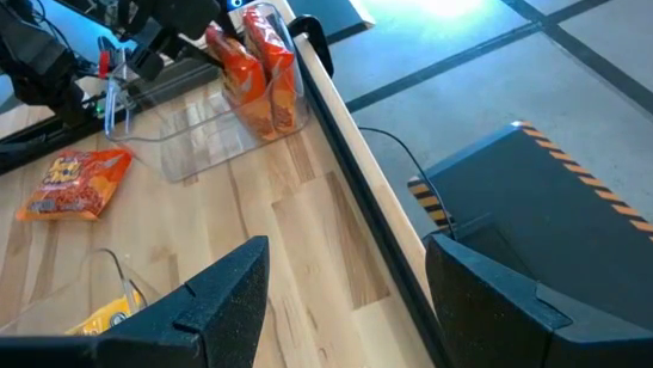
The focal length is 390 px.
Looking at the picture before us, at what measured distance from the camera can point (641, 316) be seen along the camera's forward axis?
100.1 centimetres

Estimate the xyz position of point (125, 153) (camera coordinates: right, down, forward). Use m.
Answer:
(-0.303, -0.046, 0.579)

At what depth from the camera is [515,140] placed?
4.508 feet

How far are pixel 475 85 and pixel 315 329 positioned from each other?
147.8 centimetres

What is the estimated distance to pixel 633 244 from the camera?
3.583 feet

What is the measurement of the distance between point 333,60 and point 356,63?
133 millimetres

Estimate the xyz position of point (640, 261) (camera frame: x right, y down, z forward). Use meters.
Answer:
(0.864, 0.212, 1.066)

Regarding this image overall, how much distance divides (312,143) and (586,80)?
1.43 metres

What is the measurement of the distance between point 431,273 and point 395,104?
1.62 meters

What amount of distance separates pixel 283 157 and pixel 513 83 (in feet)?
4.48

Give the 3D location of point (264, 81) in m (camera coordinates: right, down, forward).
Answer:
(-0.078, -0.129, 0.490)

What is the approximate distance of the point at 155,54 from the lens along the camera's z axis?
0.44m

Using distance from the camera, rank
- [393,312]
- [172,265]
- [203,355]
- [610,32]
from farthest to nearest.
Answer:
[610,32] > [172,265] > [393,312] > [203,355]

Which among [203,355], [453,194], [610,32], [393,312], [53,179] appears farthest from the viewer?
[610,32]

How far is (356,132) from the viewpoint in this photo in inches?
20.11

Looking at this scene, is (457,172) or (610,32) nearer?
(457,172)

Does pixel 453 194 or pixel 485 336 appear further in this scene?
pixel 453 194

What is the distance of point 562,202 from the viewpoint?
3.942 ft

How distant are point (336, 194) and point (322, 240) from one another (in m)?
0.06

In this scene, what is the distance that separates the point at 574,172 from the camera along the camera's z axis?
4.102ft

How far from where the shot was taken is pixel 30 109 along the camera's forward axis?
0.75 meters

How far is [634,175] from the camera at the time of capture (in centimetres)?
123.1

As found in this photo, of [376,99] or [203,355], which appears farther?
[376,99]
